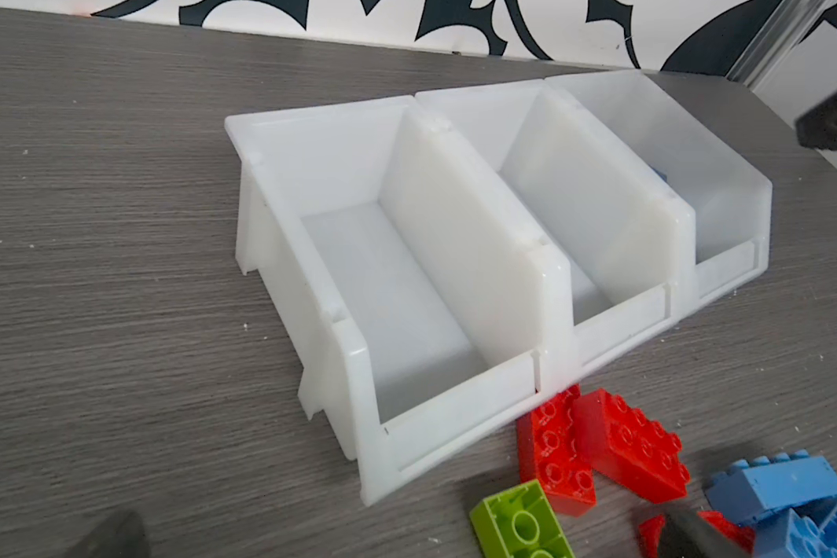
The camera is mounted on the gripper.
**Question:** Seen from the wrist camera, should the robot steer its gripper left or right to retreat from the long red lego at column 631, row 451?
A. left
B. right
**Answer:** A. left

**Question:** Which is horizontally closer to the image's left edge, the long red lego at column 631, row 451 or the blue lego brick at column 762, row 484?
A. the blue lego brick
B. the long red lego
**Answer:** B. the long red lego

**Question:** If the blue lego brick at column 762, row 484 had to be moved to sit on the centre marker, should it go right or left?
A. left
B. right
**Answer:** A. left

